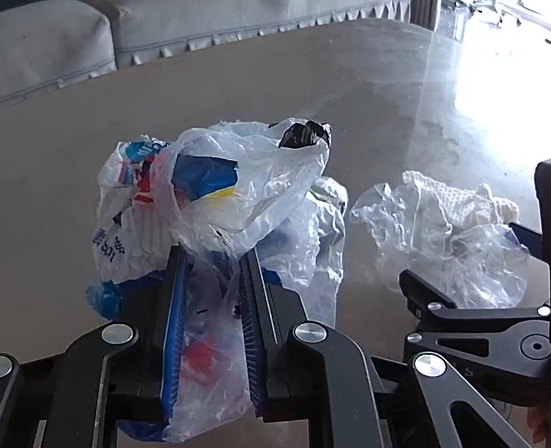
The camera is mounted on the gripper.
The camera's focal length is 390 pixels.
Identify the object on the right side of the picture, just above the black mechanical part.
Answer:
It is a crumpled, whitish translucent plastic bag.
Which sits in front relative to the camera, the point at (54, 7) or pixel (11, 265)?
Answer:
pixel (11, 265)
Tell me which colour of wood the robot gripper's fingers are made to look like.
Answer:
They don't look like wood; they're plain black.
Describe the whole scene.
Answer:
A black gripper is reaching towards a bundle of crumpled plastic bags on a smooth grey surface. Another crumpled, whitish bag lies off to one side, partly behind a second black mechanical part. Something pale and padded-looking runs along the far edge of the surface.
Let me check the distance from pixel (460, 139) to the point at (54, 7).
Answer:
roughly 1235 mm
